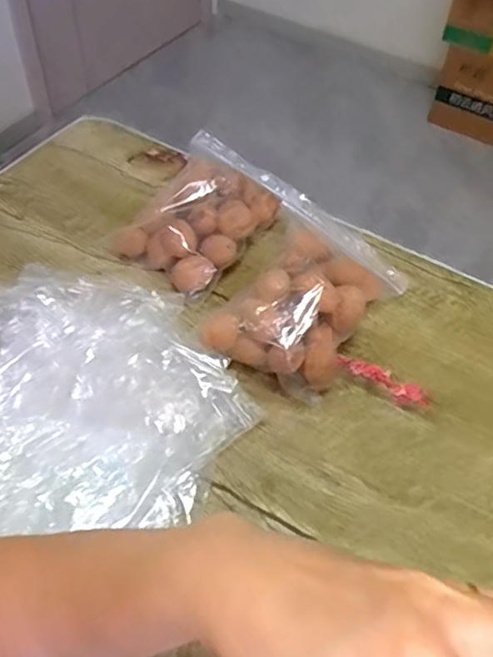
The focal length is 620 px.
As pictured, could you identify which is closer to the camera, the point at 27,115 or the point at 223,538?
the point at 223,538

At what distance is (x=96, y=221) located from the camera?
25.37 inches

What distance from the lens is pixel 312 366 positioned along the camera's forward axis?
515mm

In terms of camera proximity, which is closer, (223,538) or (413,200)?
(223,538)

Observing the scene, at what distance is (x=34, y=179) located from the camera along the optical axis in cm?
69.6

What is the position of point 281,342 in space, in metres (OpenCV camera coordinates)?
(0.029, 0.010, 0.503)

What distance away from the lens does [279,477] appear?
49.1cm

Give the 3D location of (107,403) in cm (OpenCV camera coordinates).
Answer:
(-11.0, 5.8, 50.2)

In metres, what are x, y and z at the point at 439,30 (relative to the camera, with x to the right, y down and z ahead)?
(0.571, -0.882, 1.726)

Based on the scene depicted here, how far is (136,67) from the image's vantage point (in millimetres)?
1980

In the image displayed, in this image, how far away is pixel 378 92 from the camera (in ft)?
6.188

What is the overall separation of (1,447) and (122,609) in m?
0.238

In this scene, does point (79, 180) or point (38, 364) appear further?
point (79, 180)

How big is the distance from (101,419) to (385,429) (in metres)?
0.230

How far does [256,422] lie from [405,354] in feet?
0.518

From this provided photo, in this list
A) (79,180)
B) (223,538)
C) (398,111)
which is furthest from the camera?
(398,111)

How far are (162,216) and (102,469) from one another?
24.5 centimetres

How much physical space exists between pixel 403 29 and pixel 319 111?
35.0 cm

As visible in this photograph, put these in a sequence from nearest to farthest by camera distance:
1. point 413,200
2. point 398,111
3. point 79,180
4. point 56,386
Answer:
point 56,386
point 79,180
point 413,200
point 398,111

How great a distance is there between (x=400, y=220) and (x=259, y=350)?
1213mm

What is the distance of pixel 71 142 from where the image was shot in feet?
2.330

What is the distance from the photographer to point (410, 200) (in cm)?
164.5

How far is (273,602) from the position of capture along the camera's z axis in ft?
0.792
